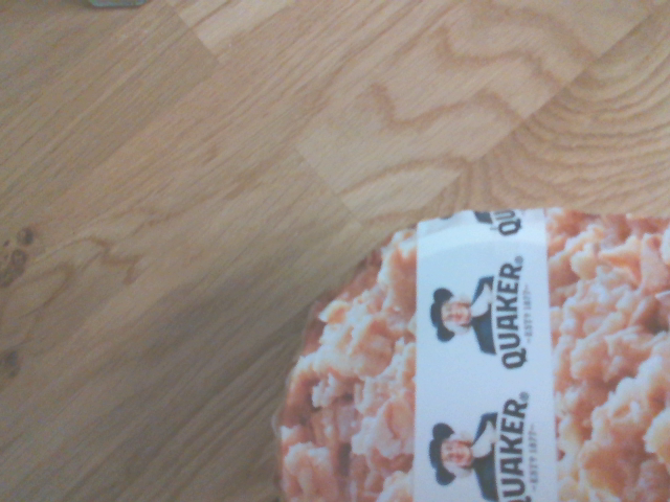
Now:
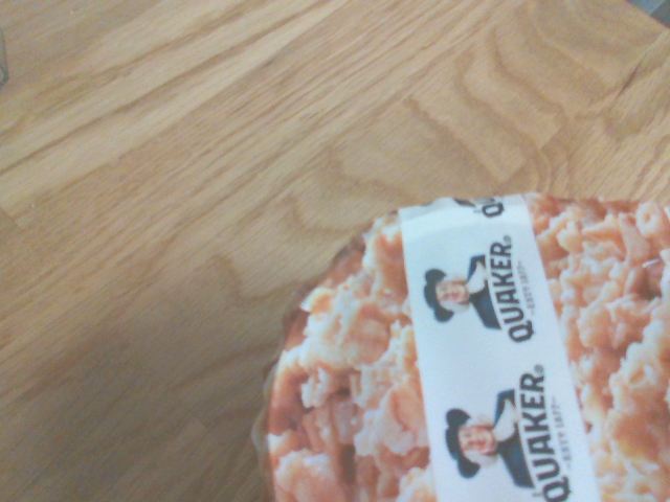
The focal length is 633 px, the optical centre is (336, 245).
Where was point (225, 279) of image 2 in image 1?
[382, 106]
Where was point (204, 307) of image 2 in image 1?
[364, 130]
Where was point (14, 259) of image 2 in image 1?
[216, 92]
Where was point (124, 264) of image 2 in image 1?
[299, 94]
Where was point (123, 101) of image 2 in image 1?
out of view
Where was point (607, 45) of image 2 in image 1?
out of view
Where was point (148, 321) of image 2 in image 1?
[318, 141]
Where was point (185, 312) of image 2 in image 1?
[348, 134]
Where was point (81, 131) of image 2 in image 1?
out of view
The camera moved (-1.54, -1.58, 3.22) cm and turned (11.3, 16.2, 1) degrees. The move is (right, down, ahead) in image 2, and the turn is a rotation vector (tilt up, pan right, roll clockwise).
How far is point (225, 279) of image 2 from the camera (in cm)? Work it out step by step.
Same point in image 1: (382, 106)
Lens distortion: small
Corrected for the turn = (382, 106) rotated by (-11.3, -16.2, -1) degrees = (200, 233)
Parallax in y = 233 − 279 = -46 px
Pixels from centre = 233 − 245 = -12 px
Depth = (focal length × move down − pixels from centre × move ahead) ÷ parallax = (633 × (-1.58) − (-12) × 3.22) ÷ (-46) = (-1000.14 − (-38.64)) ÷ (-46) = -961.5 ÷ (-46) = 20.9 cm
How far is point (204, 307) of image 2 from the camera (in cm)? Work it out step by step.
Same point in image 1: (364, 130)
Lens distortion: small
Corrected for the turn = (364, 130) rotated by (-11.3, -16.2, -1) degrees = (182, 257)
Parallax in y = 257 − 307 = -50 px
Pixels from centre = 257 − 245 = 12 px
Depth = (focal length × move down − pixels from centre × move ahead) ÷ parallax = (633 × (-1.58) − 12 × 3.22) ÷ (-50) = (-1000.14 − 38.64) ÷ (-50) = -1038.78 ÷ (-50) = 20.8 cm
